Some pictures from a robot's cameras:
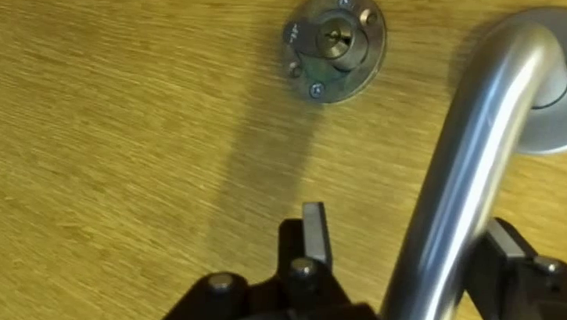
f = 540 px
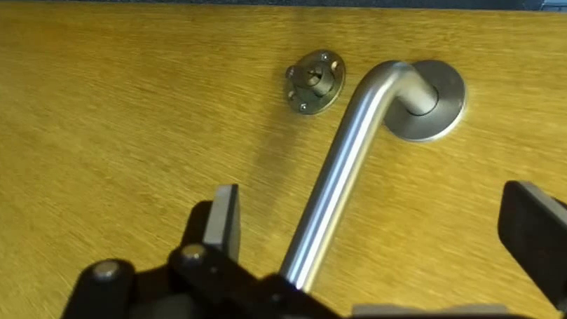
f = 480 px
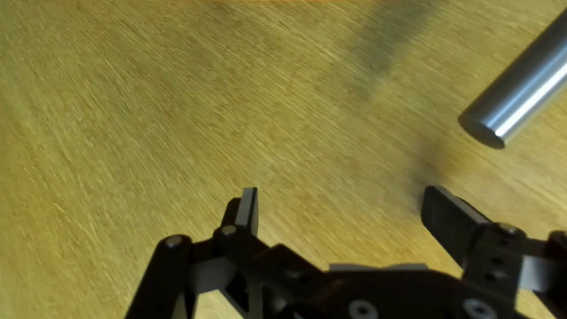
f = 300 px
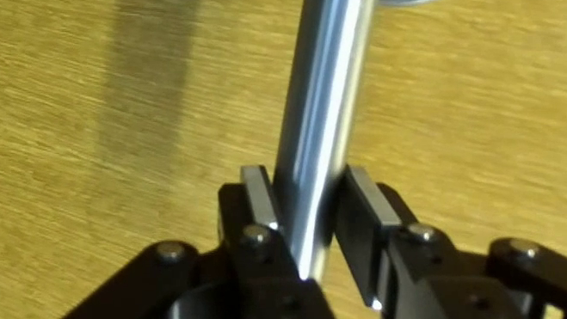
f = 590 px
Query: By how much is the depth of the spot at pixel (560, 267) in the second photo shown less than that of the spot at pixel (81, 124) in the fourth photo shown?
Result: 13.8 centimeters
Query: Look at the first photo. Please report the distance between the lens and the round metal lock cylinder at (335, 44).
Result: around 20.5 centimeters
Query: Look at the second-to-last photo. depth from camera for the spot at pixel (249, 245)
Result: around 10.5 centimeters
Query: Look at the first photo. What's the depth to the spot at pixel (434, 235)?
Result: around 13.8 centimeters
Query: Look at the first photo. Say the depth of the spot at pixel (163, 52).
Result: around 28.3 centimeters
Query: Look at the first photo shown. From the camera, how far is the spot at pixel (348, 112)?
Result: around 22.1 centimeters
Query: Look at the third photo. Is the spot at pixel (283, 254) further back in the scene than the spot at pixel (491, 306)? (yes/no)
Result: yes
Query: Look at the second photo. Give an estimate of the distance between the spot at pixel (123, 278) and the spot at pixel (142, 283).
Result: around 0.6 centimeters
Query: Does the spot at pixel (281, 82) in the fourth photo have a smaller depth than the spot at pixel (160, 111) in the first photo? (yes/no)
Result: yes
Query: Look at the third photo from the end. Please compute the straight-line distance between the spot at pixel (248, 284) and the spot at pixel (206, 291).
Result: around 0.9 centimeters
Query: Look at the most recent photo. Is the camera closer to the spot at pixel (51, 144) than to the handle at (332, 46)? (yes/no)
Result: no
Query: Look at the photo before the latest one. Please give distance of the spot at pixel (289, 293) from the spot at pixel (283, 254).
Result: around 1.7 centimeters
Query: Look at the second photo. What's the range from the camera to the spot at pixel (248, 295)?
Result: around 9.4 centimeters
